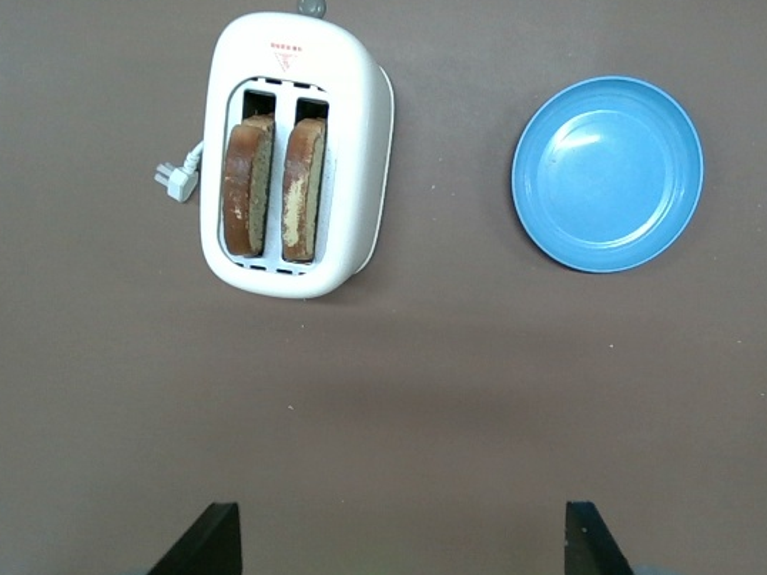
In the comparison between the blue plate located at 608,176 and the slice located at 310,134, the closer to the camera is the slice.
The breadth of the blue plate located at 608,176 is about 20 centimetres.
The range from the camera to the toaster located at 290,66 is 42 centimetres.
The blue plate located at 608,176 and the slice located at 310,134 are 33 centimetres apart.
